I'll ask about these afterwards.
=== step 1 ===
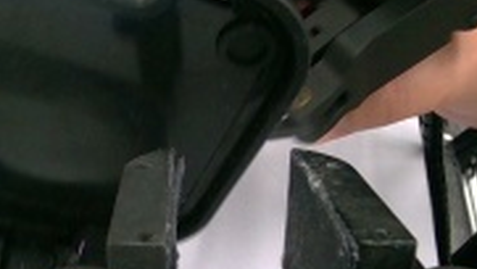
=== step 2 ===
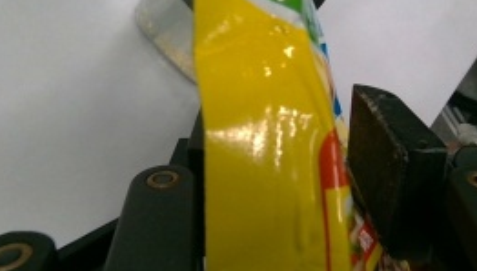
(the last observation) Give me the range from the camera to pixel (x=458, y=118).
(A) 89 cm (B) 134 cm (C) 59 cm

B

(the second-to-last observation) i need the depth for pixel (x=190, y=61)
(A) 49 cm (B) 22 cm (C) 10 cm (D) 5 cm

C

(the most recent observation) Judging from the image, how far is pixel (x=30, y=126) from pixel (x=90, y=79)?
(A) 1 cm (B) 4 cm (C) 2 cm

B

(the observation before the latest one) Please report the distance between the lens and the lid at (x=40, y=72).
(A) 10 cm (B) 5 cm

A

